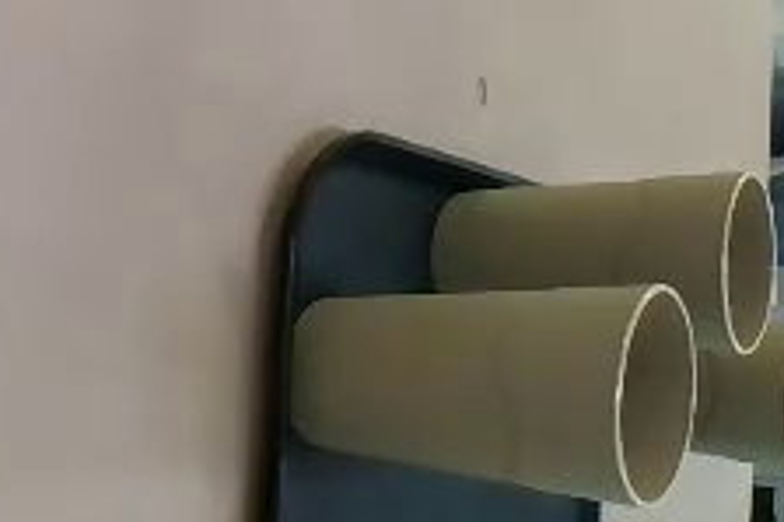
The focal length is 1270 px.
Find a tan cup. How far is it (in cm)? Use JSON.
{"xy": [558, 390], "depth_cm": 45.8}
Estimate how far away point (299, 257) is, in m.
0.52
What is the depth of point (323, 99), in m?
0.54
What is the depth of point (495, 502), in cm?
71.0
